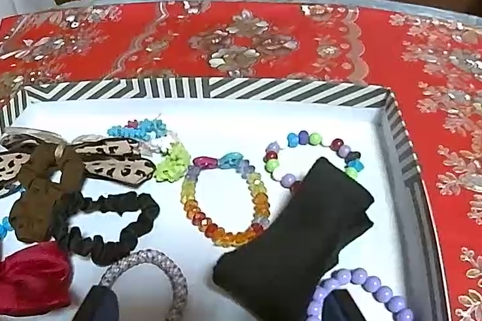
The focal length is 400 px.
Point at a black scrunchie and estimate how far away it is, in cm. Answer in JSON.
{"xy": [68, 238], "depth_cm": 23.5}
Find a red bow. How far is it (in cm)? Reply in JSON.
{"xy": [29, 282], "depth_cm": 20.6}
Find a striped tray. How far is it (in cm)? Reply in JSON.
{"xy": [403, 202], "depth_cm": 23.9}
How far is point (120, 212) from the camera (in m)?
0.26
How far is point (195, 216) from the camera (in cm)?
25.4
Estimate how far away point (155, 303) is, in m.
0.22
